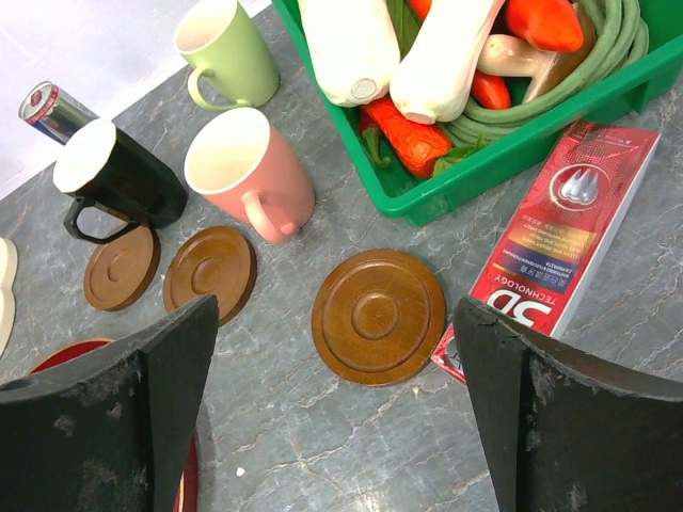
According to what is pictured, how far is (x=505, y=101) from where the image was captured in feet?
1.108

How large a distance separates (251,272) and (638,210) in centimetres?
31.3

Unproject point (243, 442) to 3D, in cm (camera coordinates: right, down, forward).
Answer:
(-7.9, 15.2, 34.2)

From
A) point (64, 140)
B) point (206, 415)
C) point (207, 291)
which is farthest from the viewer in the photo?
point (64, 140)

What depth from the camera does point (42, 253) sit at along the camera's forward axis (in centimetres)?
57.7

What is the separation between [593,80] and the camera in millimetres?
281

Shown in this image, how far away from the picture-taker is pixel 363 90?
0.329 m

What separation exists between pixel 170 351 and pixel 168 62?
641 mm

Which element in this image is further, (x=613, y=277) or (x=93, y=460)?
(x=613, y=277)

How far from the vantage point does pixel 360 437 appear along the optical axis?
1.001 feet

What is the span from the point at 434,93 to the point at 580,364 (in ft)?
0.854

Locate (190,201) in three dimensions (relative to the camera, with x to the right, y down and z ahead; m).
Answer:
(-0.174, -0.066, 0.485)

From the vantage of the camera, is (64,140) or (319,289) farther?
(64,140)

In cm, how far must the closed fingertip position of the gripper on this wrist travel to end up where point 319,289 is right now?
22.0

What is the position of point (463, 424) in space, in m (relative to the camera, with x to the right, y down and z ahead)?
(0.084, 0.112, 0.280)

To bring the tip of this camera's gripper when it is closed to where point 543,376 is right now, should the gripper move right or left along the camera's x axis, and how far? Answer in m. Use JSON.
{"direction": "right", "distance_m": 0.044}

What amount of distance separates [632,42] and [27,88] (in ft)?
2.409

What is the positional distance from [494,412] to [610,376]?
0.041m

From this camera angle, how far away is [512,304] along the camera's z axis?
0.854ft

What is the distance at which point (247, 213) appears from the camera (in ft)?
1.025

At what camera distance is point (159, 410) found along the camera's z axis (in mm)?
102

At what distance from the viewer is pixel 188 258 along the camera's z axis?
438 millimetres

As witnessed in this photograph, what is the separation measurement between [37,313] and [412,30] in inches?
21.72

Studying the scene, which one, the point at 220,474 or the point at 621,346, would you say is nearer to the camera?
the point at 621,346

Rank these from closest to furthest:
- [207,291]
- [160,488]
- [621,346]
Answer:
1. [160,488]
2. [621,346]
3. [207,291]

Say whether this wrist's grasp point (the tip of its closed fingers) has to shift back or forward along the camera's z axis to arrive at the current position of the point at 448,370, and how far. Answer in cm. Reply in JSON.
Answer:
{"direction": "forward", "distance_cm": 11.2}

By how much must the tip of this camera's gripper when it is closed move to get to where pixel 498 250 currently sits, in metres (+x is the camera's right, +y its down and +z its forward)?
(0.108, -0.023, 0.127)
